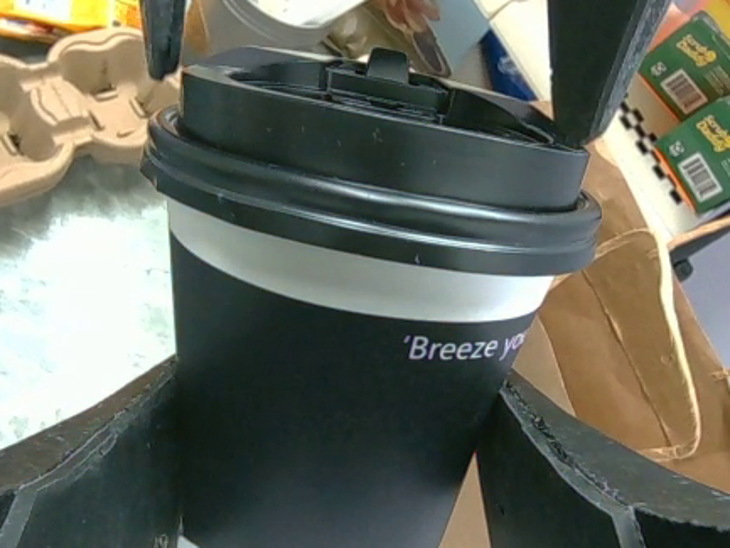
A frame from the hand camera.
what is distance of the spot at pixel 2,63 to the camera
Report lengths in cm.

47.5 centimetres.

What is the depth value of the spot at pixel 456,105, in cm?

14.8 centimetres.

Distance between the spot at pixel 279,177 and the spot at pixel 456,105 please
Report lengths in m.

0.071 metres.

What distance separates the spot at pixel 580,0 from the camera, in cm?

15.0 centimetres.

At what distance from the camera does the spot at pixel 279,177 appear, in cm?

8.9 centimetres.

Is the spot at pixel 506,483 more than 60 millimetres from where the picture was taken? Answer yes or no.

Yes.

